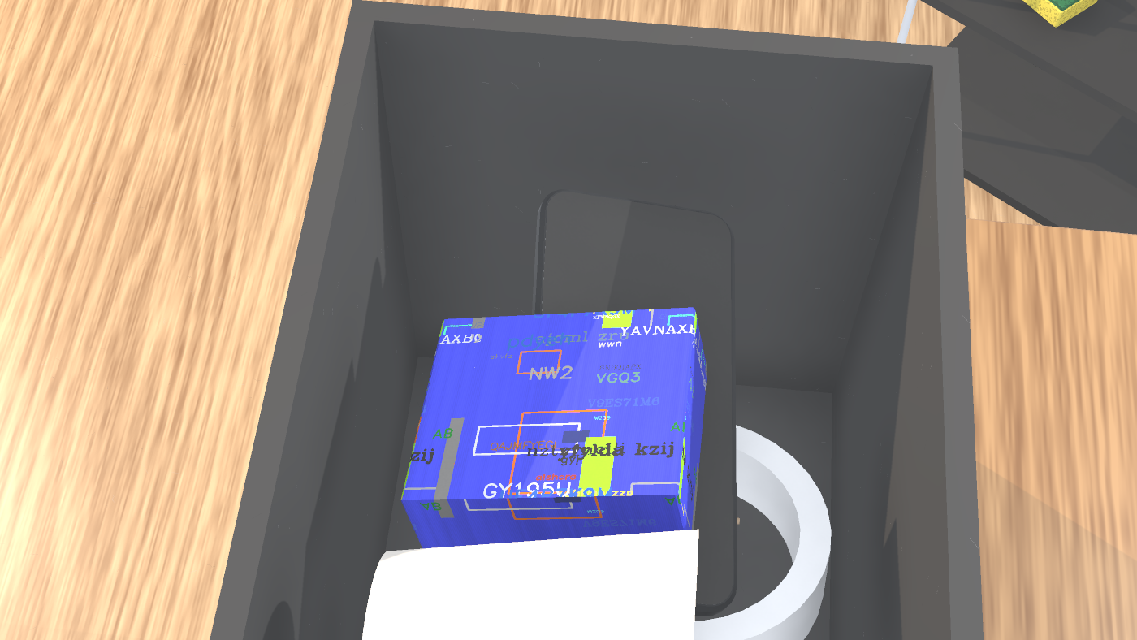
Prompt: how far is it the box at (559, 428) to the spot at (700, 589)
Answer in millimetres. Format: JSON
Response: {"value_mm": 68}

Prompt: At what distance from the camera does the spot at (343, 630) appear (millimetres)? Format: JSON
Response: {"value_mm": 577}

Prompt: I need the depth offset of the spot at (650, 186) relative to the spot at (700, 589), please. Answer in millimetres. Format: JSON
Response: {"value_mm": 89}

Prompt: Which sits closer to the camera, the box at (559, 428) or the spot at (851, 375), in this frame? Format: JSON
Response: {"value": "box at (559, 428)"}

Prompt: Estimate the real-world distance between the spot at (343, 630) and the spot at (415, 615). Answer in millimetres. Format: JSON
Response: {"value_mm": 156}

